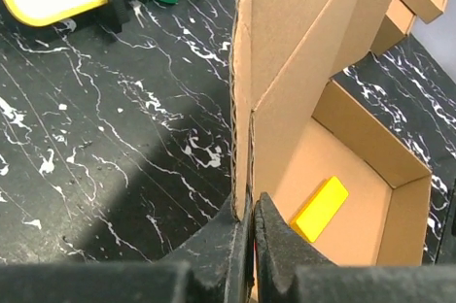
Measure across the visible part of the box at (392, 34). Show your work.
Real size ~ 8.2 cm
Endpoints: (385, 51), (405, 6)
Size in the image = sqrt((405 - 385)**2 + (51 - 6)**2) = 49 px
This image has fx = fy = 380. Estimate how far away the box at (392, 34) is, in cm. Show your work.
Depth = focal length * real size / size in the image = 380 * 8.2 / 49 = 63.6 cm
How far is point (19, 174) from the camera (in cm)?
29.2
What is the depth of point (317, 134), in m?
0.475
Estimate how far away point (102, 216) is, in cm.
31.2
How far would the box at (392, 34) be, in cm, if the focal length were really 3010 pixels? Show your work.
Depth = focal length * real size / size in the image = 3010 * 8.2 / 49 = 503.7 cm
